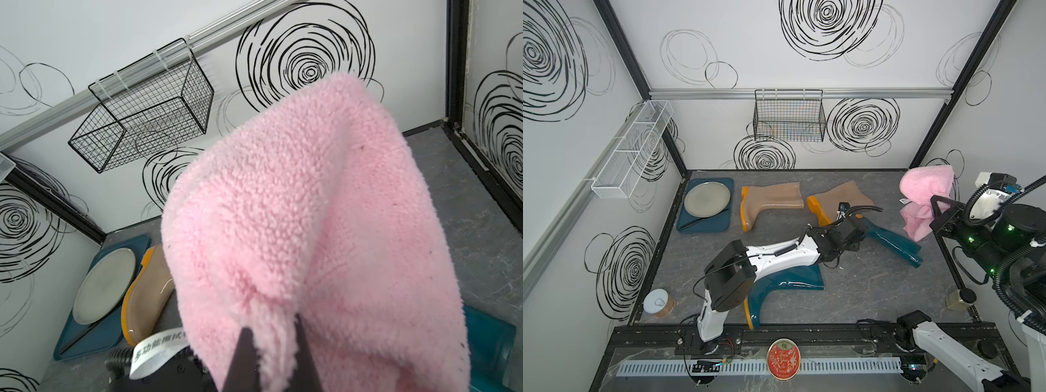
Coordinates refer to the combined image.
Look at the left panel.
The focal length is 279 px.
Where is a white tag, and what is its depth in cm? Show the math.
Pixel: (157, 353)
Edge pixels: (146, 338), (164, 364)
Size in the image = √((164 - 146)² + (364 - 338)²) = 32 px
Real size ≈ 2.8 cm
Depth = focal length · real size / size in the image = 279 · 2.8 / 32 = 24.4 cm
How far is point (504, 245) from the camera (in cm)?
48.4
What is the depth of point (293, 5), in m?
0.57
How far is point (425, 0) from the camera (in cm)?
56.1
